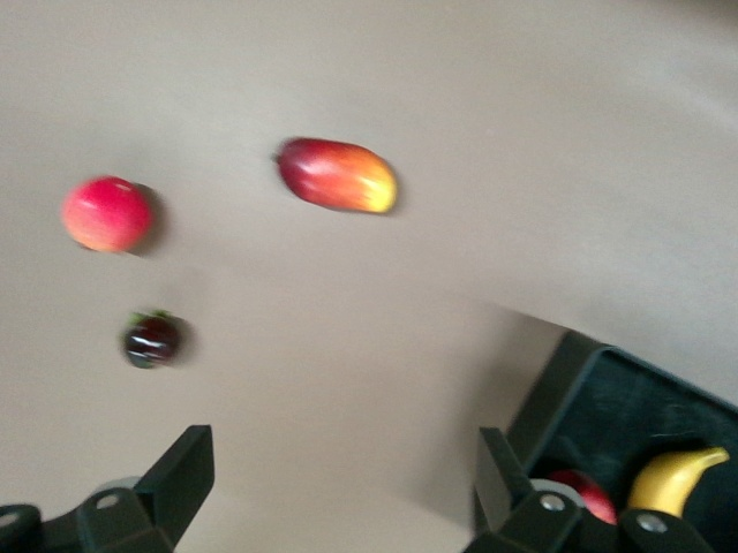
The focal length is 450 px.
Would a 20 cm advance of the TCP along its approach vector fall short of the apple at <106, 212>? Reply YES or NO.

YES.

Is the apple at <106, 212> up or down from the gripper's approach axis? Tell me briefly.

Move up.

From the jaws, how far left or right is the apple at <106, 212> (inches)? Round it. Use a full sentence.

The side offset from the fingertips to the apple at <106, 212> works out to 10 in to the left.

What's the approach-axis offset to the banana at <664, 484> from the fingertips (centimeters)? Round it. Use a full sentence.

Along the tool axis, the banana at <664, 484> sits beyond the tool tip by 26 cm.

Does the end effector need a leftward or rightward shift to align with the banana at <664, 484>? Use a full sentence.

To center on the banana at <664, 484>, the arm must translate right.

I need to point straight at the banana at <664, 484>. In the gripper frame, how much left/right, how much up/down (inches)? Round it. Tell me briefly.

It's 12 in to the right and 6 in down.

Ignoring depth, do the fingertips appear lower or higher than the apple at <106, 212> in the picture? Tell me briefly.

In the picture, the fingertips appear lower than the apple at <106, 212>.

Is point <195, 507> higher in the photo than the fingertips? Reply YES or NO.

NO.

